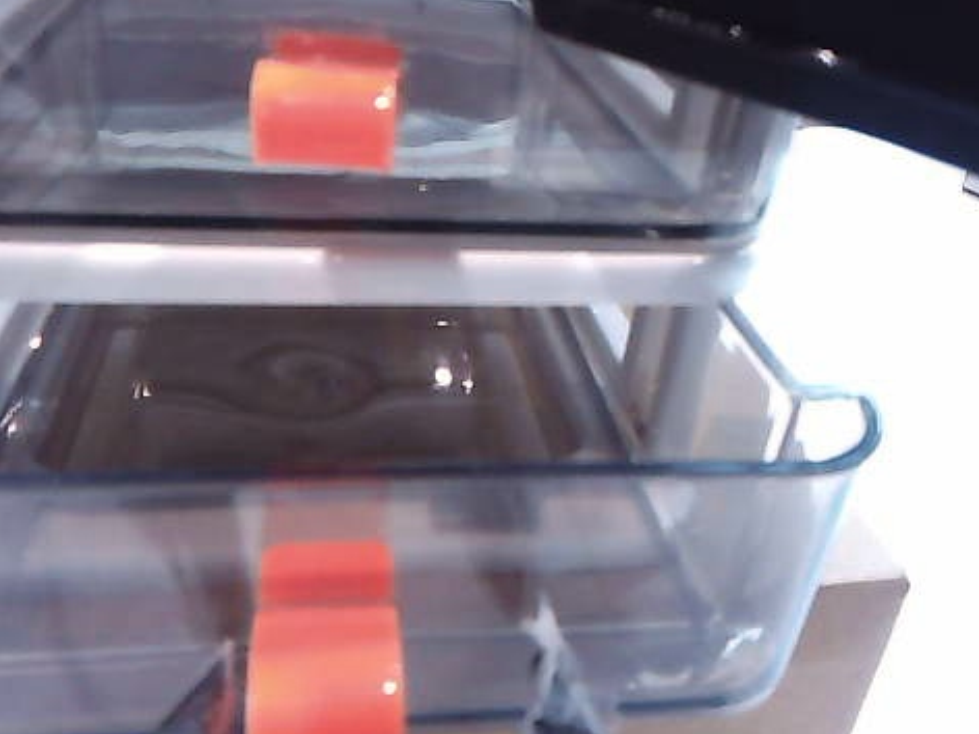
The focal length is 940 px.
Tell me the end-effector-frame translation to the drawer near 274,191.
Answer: left: 0.6 inches, up: 1.6 inches and forward: 1.4 inches
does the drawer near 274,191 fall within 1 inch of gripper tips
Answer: no
